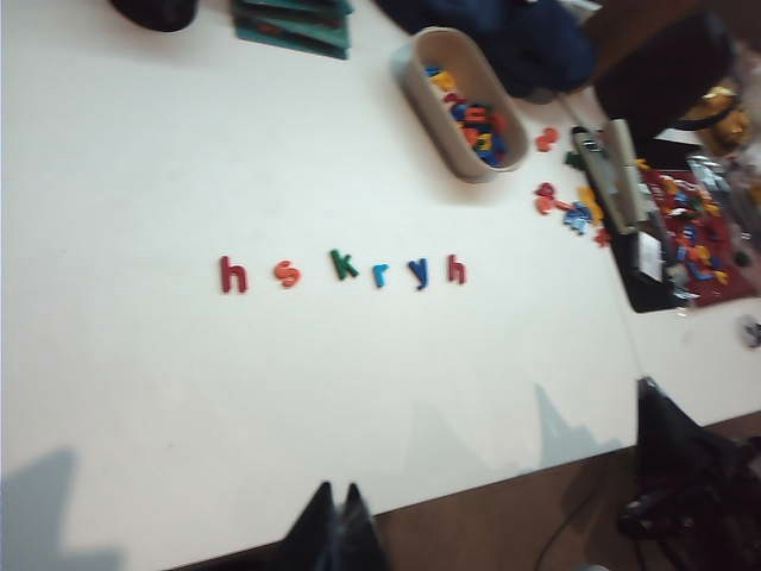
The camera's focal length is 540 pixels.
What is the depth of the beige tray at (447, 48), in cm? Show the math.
Actual span ≈ 18.8 cm
Edge pixels: (420, 33), (503, 171)
Span in pixels = sqrt((503 - 420)^2 + (171 - 33)^2) = 161 px
Depth = focal length * actual span / span in pixels = 540 * 18.8 / 161 = 63.1 cm
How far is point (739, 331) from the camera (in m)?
0.844
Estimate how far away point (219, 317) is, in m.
0.451
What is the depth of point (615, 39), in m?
0.737
